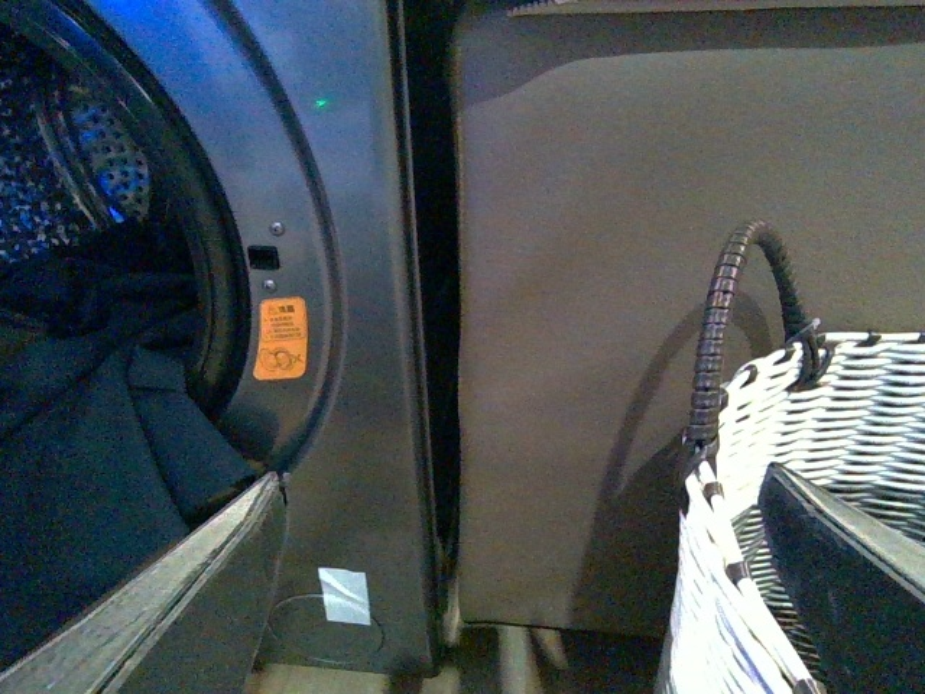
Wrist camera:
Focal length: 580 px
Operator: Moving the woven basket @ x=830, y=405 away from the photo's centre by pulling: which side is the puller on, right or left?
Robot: right
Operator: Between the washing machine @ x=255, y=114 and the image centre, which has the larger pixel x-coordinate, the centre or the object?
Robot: the centre
